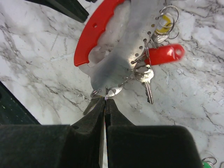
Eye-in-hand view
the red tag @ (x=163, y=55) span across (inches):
0.8
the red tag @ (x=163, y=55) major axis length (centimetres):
4.3
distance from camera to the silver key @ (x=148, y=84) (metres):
0.183
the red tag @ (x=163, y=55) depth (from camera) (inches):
6.6
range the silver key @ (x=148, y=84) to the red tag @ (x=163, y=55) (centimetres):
4.0
